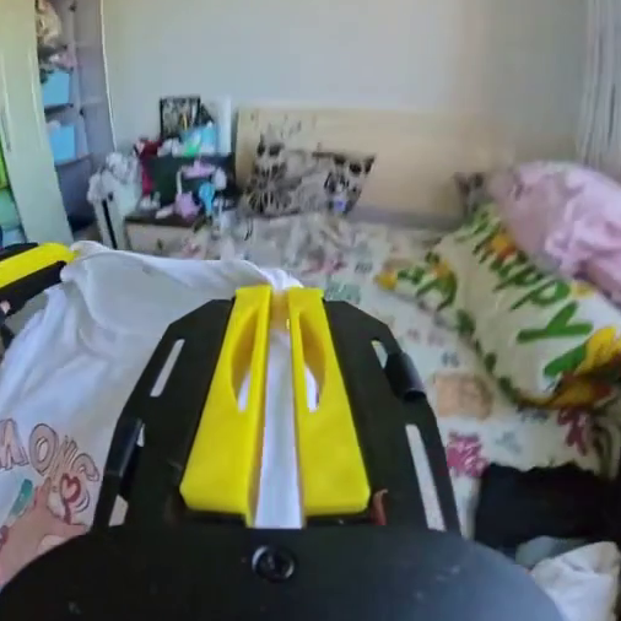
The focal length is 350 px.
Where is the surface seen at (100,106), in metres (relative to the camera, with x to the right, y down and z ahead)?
(-1.602, -1.581, 2.073)

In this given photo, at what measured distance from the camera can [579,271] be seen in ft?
2.640

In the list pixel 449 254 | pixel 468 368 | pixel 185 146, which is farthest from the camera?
pixel 185 146

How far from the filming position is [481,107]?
5.125 feet

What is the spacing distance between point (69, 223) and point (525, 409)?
3.166 m

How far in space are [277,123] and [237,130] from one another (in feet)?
0.903

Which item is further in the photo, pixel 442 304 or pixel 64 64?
pixel 64 64

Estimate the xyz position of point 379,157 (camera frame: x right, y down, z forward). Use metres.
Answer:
(0.389, -0.831, 1.769)

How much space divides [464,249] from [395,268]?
28.7 cm

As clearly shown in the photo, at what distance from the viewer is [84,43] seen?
5.980ft

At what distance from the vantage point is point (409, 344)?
1023 millimetres

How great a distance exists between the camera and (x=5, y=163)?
5.192 feet

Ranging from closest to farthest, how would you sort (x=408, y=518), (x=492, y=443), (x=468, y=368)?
(x=408, y=518)
(x=492, y=443)
(x=468, y=368)

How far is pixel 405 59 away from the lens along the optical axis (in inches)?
61.34

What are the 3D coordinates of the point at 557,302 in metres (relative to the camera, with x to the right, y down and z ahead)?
(0.645, -0.017, 0.774)

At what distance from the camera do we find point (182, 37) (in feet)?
5.728

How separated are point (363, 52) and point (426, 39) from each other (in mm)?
357

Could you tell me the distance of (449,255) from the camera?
4.240 feet

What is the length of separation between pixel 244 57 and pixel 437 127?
48.26 inches

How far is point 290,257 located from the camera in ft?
4.909

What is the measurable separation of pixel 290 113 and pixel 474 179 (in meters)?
1.109

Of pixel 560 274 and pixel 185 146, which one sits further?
pixel 185 146

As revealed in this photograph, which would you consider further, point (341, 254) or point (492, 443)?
point (341, 254)
